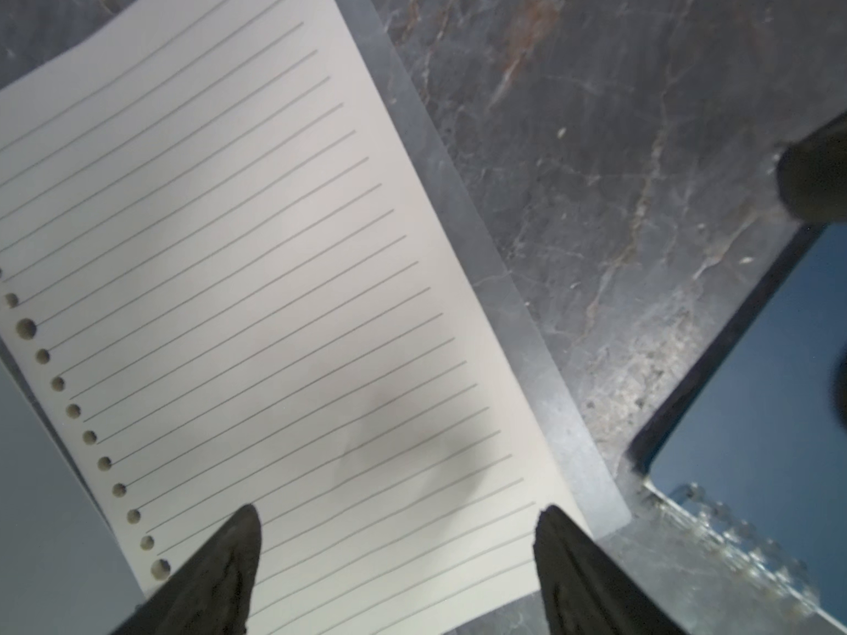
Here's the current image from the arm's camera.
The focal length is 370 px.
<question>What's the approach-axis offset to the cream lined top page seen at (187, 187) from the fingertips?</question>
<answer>Approx. 5.7 centimeters.</answer>
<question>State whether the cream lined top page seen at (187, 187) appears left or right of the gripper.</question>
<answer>Left, I think.</answer>
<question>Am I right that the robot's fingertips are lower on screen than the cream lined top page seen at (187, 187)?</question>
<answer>Yes.</answer>
